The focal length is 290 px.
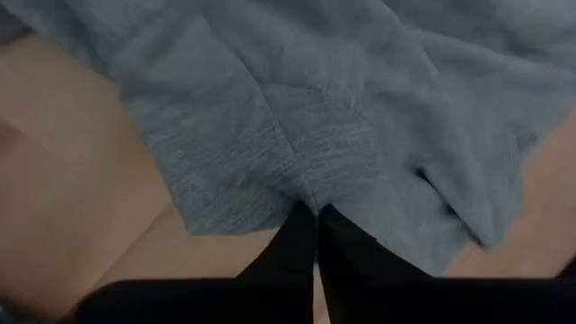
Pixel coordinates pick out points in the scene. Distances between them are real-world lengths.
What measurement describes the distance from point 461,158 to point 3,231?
0.250 meters

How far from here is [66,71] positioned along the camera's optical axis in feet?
0.425

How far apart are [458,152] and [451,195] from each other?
28 mm

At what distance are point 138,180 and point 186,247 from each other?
47 mm

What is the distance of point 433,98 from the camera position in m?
0.171

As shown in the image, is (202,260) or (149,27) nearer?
(149,27)

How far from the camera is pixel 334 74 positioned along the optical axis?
0.149m

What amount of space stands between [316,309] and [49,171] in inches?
7.14

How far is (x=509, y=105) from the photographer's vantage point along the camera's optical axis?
0.653 feet

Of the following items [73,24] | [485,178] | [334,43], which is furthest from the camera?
[485,178]

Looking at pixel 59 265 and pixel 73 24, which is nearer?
pixel 73 24

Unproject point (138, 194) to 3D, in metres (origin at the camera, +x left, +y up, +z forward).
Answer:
(0.078, -0.017, 0.153)

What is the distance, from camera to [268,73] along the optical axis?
0.457 ft

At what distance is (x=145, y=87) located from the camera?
0.129 m

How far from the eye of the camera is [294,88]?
0.468 feet

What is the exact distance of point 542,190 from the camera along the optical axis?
0.810 ft

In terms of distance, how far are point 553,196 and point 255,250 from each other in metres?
0.266

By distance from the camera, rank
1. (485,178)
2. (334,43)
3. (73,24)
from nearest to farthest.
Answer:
(73,24) → (334,43) → (485,178)

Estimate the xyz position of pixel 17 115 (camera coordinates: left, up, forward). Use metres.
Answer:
(0.118, 0.020, 0.129)

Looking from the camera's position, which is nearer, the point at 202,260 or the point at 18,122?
the point at 18,122

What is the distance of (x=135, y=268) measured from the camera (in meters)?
0.163

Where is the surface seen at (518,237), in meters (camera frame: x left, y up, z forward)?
(-0.205, -0.067, 0.255)

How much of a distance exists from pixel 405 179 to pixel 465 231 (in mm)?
66
